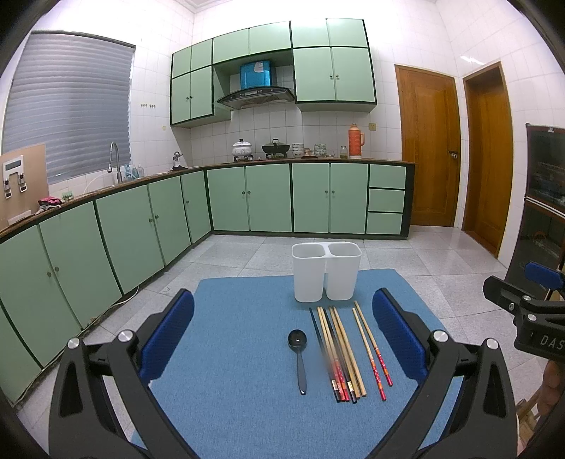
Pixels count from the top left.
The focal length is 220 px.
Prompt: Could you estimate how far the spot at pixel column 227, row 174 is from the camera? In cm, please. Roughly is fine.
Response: 215cm.

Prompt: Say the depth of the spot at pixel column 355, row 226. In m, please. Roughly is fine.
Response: 2.04m.

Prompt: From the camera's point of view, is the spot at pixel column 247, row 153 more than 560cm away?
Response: No.

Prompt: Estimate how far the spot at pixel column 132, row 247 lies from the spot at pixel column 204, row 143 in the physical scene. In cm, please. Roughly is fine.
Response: 189cm.

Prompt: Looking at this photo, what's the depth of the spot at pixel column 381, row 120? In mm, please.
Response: 2070mm.

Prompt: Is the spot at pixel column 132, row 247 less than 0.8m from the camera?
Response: No.

